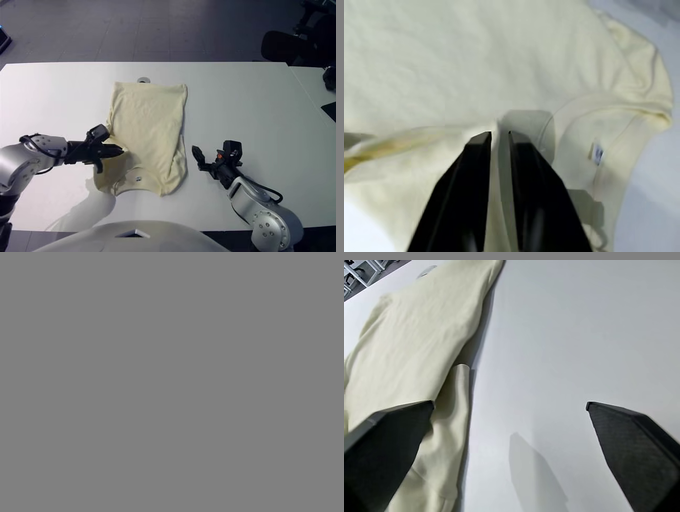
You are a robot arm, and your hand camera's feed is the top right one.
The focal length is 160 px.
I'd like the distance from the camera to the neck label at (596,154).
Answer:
Close to 0.136 m.
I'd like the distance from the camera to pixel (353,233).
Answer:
Close to 0.097 m.
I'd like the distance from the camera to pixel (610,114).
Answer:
Close to 0.150 m.
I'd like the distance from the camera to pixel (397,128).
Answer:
Close to 0.123 m.
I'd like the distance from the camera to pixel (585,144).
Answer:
Close to 0.137 m.
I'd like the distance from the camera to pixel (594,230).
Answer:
Close to 0.123 m.
